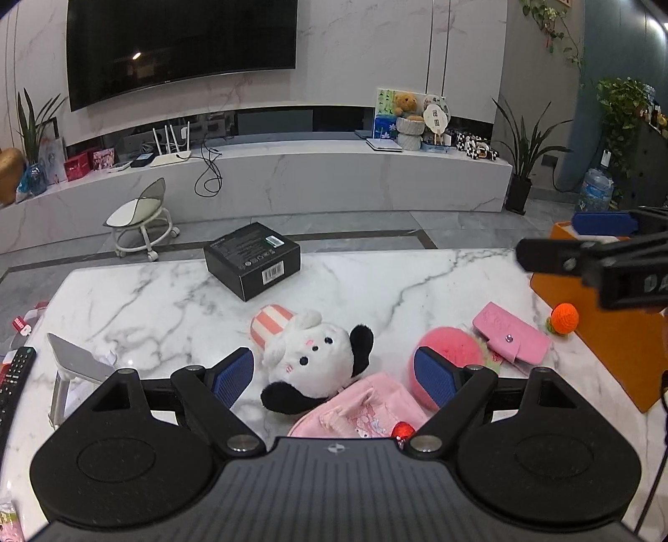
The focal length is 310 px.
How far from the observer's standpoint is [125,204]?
3.793 ft

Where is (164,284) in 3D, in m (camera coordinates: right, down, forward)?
(-0.260, 0.007, 0.424)

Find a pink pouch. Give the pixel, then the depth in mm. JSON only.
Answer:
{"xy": [359, 411], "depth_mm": 245}

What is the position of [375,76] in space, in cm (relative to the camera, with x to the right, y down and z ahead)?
(20.2, -104.3, 135.1)

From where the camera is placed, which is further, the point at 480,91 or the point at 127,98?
the point at 480,91

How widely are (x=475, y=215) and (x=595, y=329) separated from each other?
1.412m

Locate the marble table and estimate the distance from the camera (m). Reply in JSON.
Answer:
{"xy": [146, 309], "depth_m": 0.380}

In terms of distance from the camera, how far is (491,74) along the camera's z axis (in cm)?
137.1

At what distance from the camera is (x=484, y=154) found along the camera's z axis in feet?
4.921

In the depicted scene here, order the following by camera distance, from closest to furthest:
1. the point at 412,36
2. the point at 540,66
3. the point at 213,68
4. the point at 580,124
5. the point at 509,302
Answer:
the point at 509,302
the point at 213,68
the point at 412,36
the point at 540,66
the point at 580,124

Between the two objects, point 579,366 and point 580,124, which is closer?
point 579,366

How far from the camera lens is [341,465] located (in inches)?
2.14

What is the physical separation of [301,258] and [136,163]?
4.340 ft

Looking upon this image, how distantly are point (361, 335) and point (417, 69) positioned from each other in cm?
162.5

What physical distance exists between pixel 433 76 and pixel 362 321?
62.93 inches

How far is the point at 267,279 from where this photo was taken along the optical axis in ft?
1.362

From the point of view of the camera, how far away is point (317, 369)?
0.838 feet

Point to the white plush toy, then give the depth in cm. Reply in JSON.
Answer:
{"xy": [311, 355], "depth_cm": 26.0}

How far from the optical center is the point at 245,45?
1.071m

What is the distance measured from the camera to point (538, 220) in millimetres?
1645

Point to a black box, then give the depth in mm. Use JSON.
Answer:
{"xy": [253, 259], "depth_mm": 401}

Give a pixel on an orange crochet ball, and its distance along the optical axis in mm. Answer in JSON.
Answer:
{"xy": [565, 319], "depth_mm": 337}

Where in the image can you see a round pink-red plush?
(449,348)
